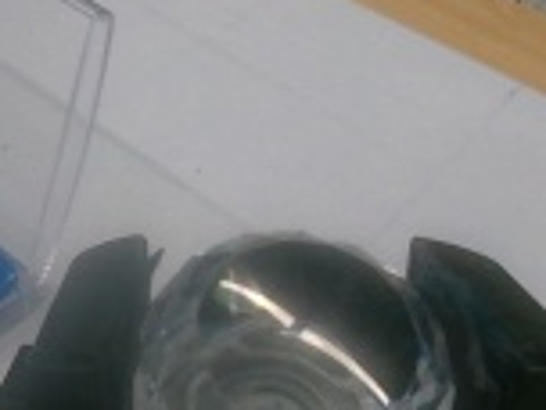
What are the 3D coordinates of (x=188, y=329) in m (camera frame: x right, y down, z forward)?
(-0.010, 0.015, 0.092)

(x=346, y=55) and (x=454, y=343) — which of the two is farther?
(x=346, y=55)

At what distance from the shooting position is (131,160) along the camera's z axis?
29.5 cm

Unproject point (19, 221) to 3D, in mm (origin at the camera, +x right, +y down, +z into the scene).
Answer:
(-88, 6, 267)

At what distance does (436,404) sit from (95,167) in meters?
0.223

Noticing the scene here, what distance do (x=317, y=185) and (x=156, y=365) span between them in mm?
213

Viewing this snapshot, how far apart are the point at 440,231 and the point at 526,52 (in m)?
0.166

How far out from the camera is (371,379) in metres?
0.089

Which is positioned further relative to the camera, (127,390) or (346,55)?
(346,55)

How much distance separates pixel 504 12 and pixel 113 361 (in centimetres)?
40.2

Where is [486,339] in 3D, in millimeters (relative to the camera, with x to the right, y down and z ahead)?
(23, 15, 85)

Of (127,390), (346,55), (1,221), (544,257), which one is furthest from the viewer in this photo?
(346,55)

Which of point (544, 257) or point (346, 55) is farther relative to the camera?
point (346, 55)

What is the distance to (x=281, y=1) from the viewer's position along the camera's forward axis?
0.384 meters

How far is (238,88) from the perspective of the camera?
33.3 cm

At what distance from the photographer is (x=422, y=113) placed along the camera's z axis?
1.106 ft

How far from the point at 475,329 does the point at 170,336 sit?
3.5 centimetres

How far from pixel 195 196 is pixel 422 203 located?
3.35 inches

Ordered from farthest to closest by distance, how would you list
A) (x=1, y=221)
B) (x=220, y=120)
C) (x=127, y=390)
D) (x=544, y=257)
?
(x=220, y=120), (x=544, y=257), (x=1, y=221), (x=127, y=390)

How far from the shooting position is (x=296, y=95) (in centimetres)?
33.5

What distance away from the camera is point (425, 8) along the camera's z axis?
1.413 ft

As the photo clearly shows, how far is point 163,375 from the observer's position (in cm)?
8.9

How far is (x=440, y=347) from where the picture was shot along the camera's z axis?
9.2 cm
